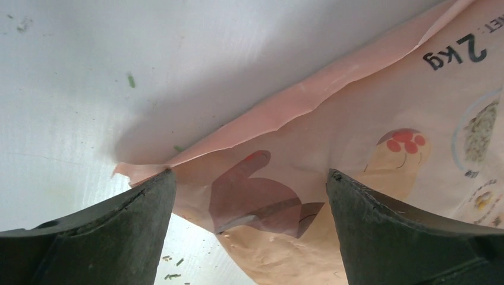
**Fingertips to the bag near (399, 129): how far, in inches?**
3.8 in.

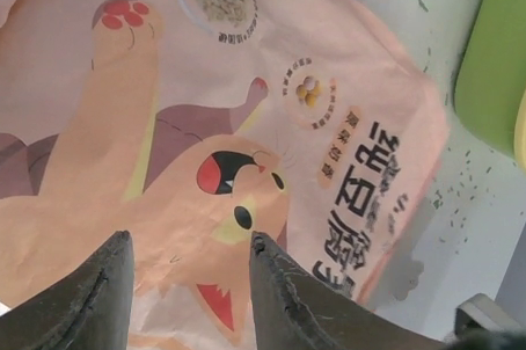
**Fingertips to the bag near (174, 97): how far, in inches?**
4.1 in.

